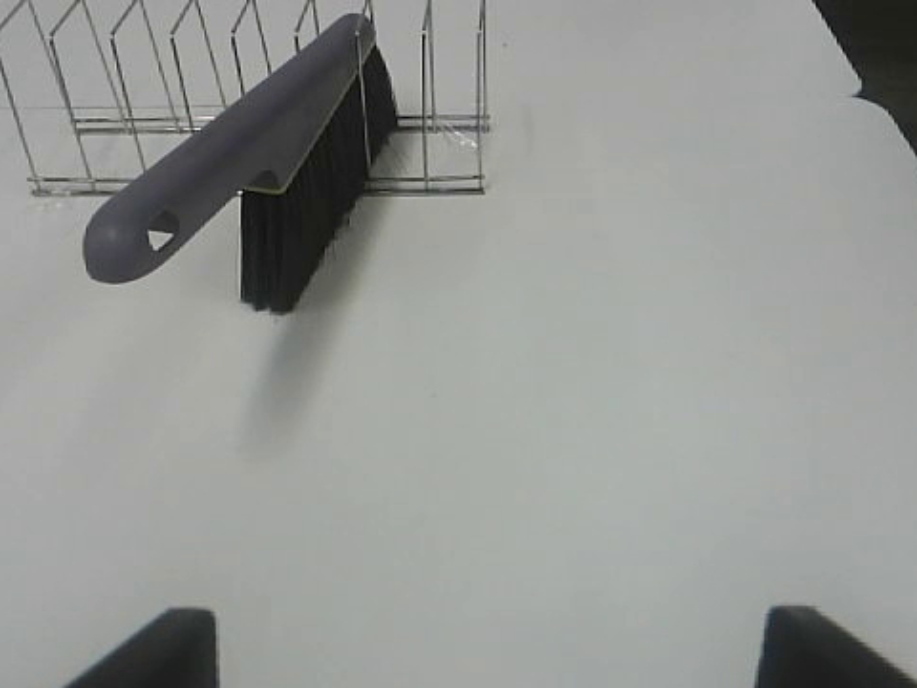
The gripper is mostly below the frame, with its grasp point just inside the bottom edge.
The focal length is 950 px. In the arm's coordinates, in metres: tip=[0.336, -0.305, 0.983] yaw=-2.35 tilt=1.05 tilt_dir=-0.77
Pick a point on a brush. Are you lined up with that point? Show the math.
Brush: at (258, 161)
Where the gripper would land if it went straight down: below the picture
Error right in the picture ≈ -0.104 m
Error up in the picture ≈ 0.346 m
Picture right, in the arm's axes = (cos(yaw), sin(yaw)) = (cos(-2.35), sin(-2.35)) = (-0.703, -0.711)
Picture up, in the arm's axes = (-sin(yaw), cos(yaw)) = (0.711, -0.703)
Move = error right × picture right + error up × picture up = -0.104 × (-0.703, -0.711) + 0.346 × (0.711, -0.703) = (0.319, -0.169) m
Goal = tip + move = (0.336, -0.305) + (0.319, -0.169) = (0.655, -0.474) m
Distance to move = √(0.319² + (-0.169)²) = 0.361 m
Lined up (within 0.02 m)? 0.361 ≥ 0.02, so no
